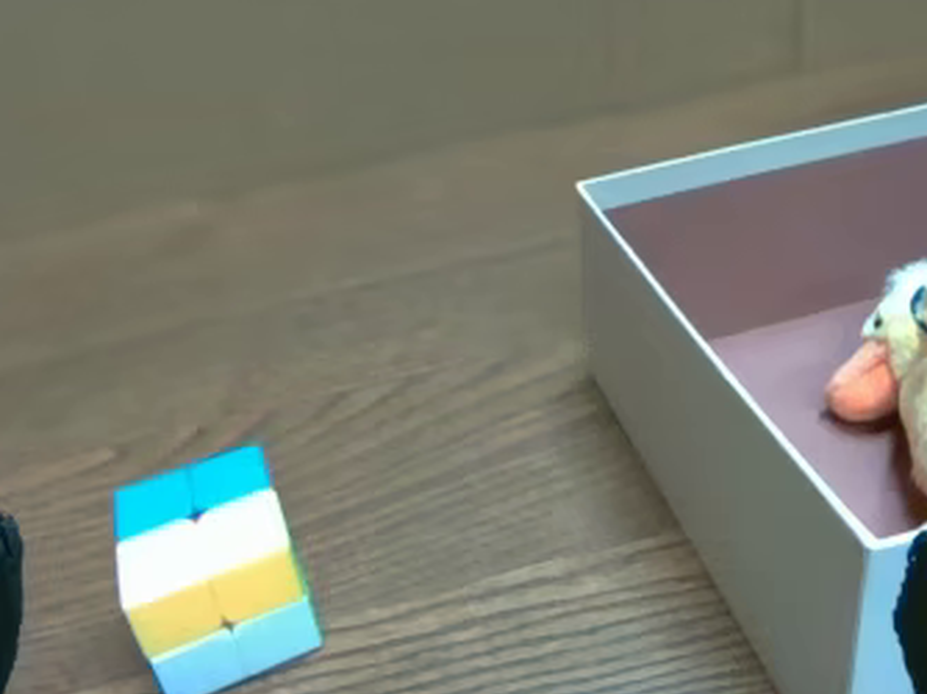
How broad is the cube at (215,595)? No need to be exact. Don't use digits.
Five centimetres

What's the distance to the cube at (215,595) from the camera position? No need to be exact. Don't use digits.
Twenty-six centimetres

The cube at (215,595), length end to end? No need to be exact. Don't use digits.
Seven centimetres

